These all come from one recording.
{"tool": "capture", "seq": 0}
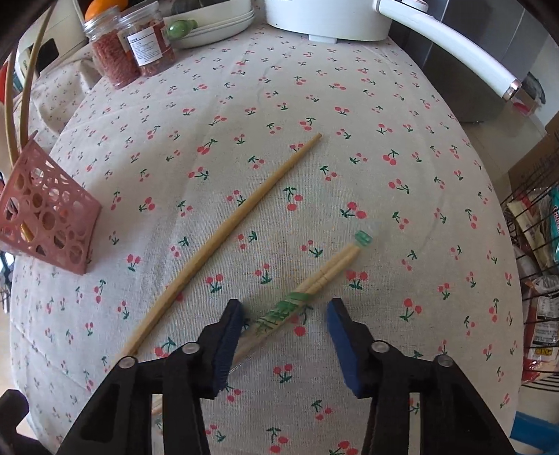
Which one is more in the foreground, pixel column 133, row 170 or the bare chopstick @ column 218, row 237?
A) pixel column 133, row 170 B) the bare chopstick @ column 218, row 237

B

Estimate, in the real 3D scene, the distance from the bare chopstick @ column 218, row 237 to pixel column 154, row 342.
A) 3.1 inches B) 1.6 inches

A

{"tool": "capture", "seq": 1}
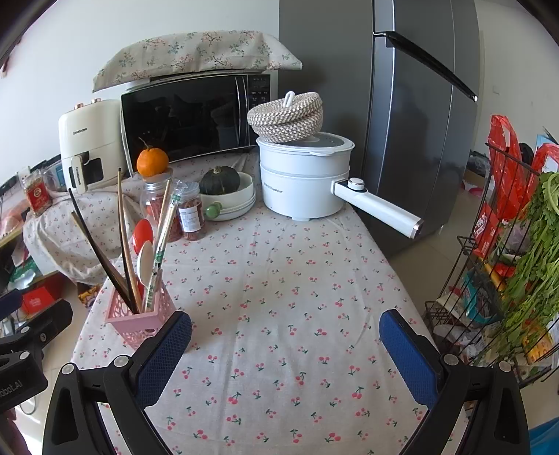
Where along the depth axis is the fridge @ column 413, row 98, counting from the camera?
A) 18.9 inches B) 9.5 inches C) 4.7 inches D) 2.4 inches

A

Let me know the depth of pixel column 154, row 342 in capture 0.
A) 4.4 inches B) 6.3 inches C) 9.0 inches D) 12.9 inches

A

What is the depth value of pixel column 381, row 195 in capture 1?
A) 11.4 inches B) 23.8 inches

B

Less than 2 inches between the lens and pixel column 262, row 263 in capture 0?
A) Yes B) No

B

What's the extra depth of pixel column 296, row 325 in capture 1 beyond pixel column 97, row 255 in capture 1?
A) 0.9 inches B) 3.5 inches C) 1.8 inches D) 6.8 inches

B

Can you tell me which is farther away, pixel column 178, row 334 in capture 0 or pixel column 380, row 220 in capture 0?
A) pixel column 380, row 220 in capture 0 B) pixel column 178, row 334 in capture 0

A

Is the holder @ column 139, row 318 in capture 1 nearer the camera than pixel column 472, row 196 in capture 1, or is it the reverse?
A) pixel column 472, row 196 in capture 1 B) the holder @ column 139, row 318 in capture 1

B

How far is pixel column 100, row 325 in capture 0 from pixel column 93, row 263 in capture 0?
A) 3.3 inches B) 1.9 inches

B

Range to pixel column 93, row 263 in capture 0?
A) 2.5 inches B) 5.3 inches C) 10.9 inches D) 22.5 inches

B

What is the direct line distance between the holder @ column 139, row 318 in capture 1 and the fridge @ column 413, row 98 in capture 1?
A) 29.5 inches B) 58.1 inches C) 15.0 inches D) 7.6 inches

A

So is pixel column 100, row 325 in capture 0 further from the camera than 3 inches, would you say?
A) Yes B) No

A

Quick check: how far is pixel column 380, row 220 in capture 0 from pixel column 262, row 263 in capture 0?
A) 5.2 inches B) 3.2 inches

B

